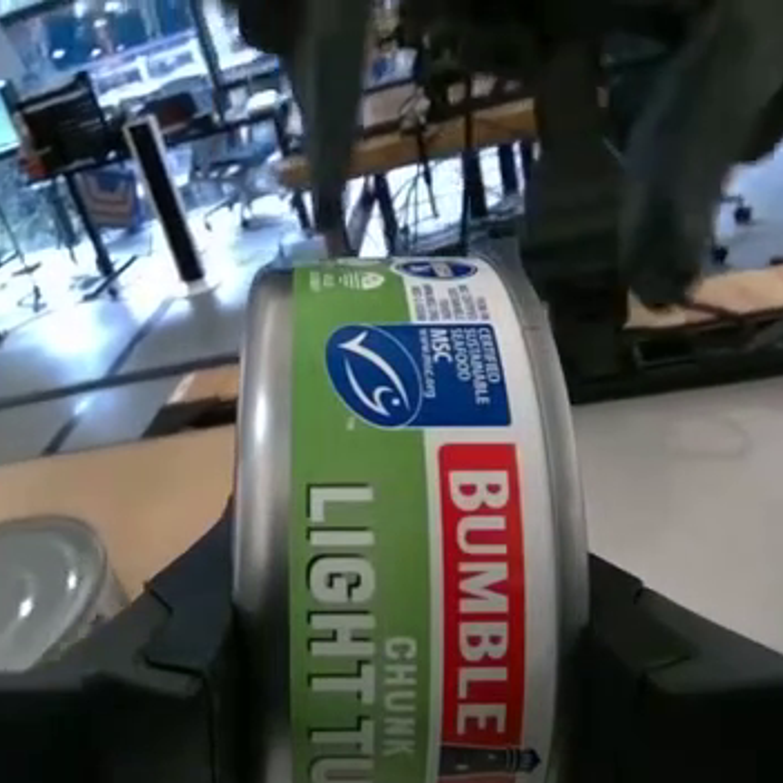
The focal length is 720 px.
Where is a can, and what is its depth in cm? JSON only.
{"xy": [413, 556], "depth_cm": 6.6}
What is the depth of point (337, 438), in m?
0.071
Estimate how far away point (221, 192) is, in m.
3.886
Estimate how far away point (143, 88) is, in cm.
383.1
